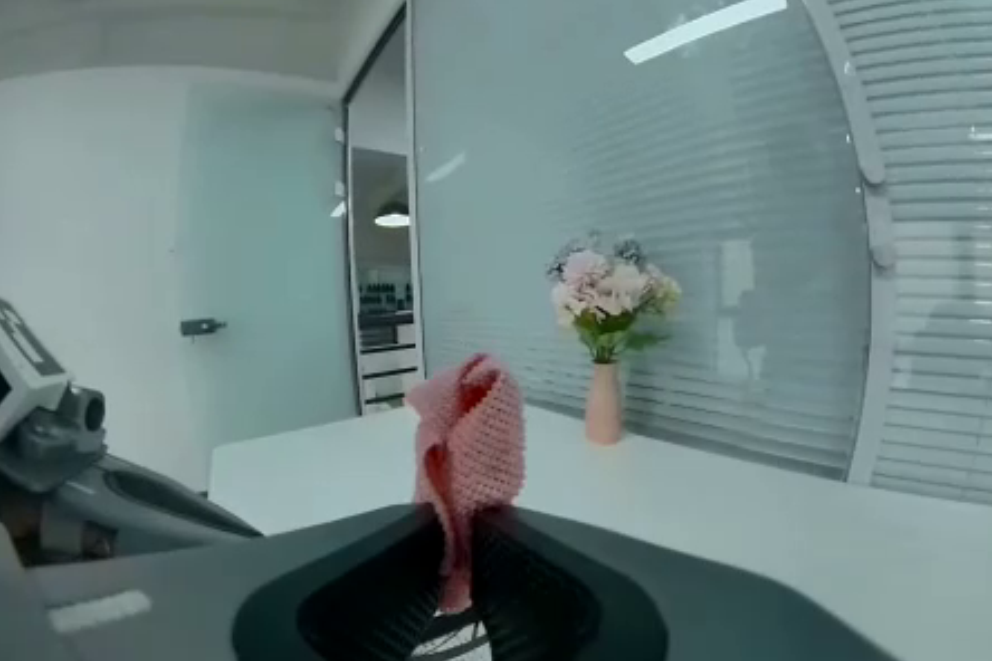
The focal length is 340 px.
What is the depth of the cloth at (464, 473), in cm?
11.0
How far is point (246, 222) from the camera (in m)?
1.546
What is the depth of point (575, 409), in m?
0.640
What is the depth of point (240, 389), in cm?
153.7
